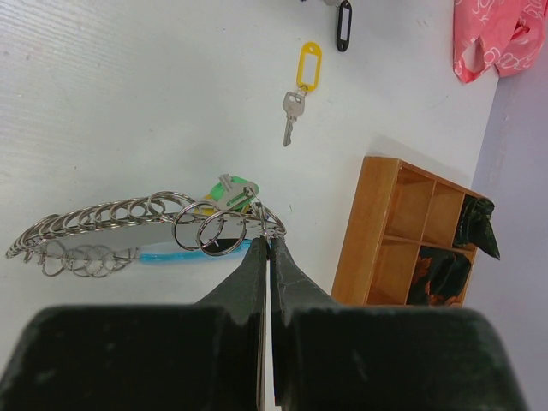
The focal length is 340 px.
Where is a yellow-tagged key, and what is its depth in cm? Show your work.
Position in the image: (311, 53)
Opposite edges: (306, 92), (312, 41)
Apparent size = sqrt((312 - 306)^2 + (92 - 41)^2) = 51 px
Physical size ≈ 4.9 cm
Distance from the camera = focal length * physical size / apparent size = 340 * 4.9 / 51 = 32.7 cm
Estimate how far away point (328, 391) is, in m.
0.03
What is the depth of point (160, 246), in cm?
27.8
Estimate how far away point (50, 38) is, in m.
0.21
